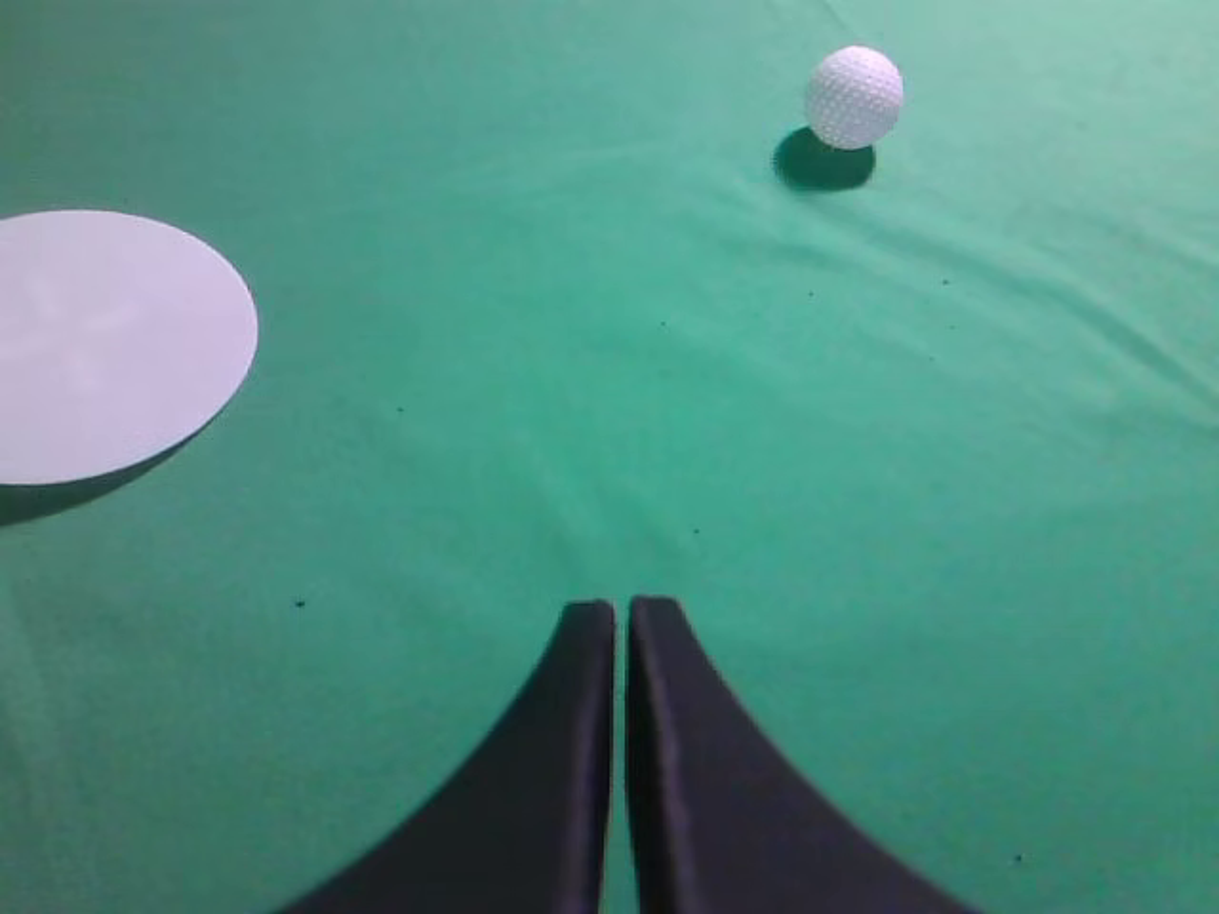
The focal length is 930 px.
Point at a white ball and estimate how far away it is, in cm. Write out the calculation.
Pixel: (858, 94)
Edge pixels: (808, 89), (899, 107)
Size in pixels = √((899 - 808)² + (107 - 89)²) = 93 px
Real size ≈ 3.7 cm
Depth = focal length × real size / size in pixels = 930 × 3.7 / 93 = 37.0 cm
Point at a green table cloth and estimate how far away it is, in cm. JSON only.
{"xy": [591, 351], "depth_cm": 33.1}
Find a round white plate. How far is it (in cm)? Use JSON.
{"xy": [128, 322], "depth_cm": 31.9}
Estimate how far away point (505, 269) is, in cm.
35.3
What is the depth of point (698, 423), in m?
0.314
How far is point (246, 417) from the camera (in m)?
0.306
